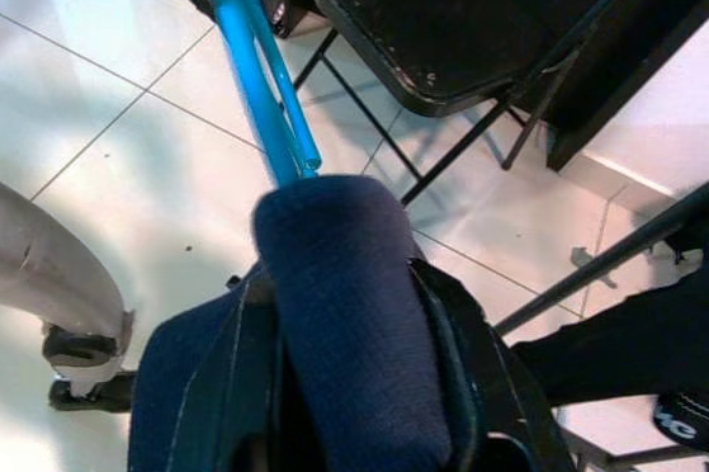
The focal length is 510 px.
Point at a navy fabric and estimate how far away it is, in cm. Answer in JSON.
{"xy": [332, 235], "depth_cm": 7.6}
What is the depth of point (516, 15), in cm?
92.3
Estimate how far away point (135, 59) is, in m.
1.173
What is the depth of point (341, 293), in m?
0.073
